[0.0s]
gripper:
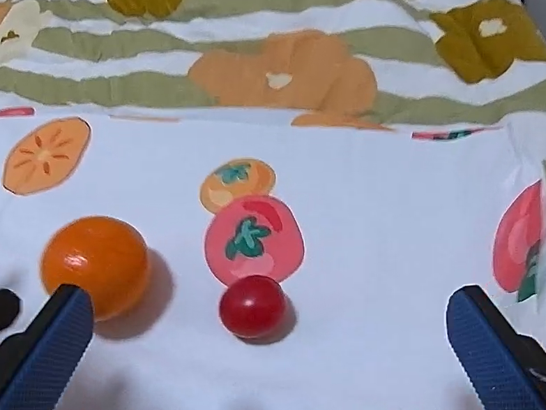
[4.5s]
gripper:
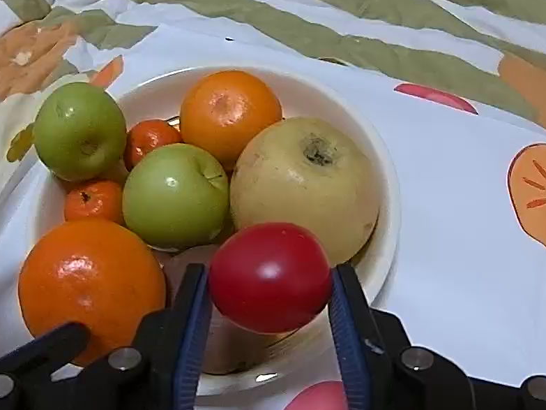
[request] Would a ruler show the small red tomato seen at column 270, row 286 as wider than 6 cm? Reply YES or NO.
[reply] NO
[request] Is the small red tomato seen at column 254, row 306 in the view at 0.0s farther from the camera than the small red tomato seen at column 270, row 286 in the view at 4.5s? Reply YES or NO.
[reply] YES
